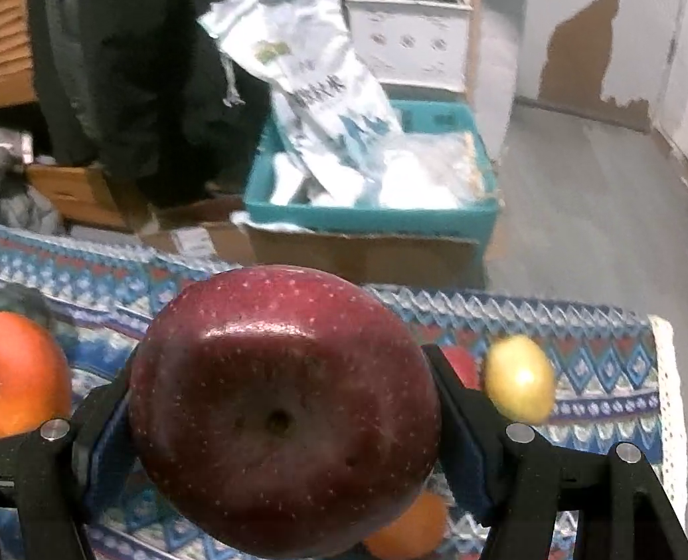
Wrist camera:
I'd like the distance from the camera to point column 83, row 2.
approx. 40.4cm
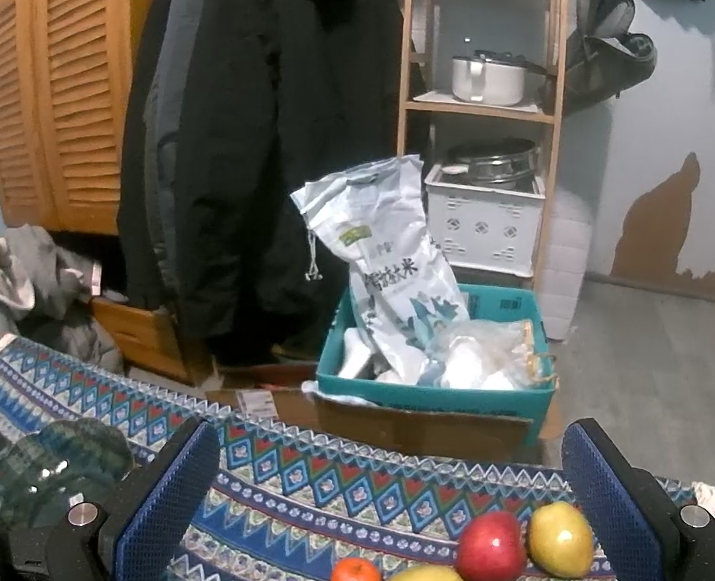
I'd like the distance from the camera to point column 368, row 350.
approx. 70.4cm
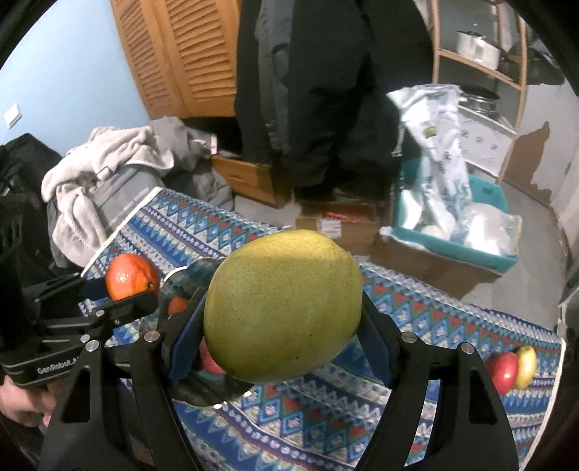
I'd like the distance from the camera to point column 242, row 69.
approx. 45.9cm
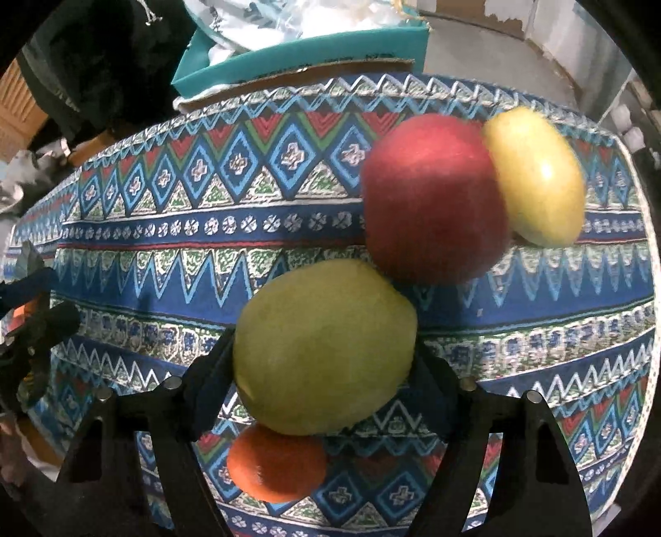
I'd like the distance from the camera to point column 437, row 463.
approx. 10.0cm
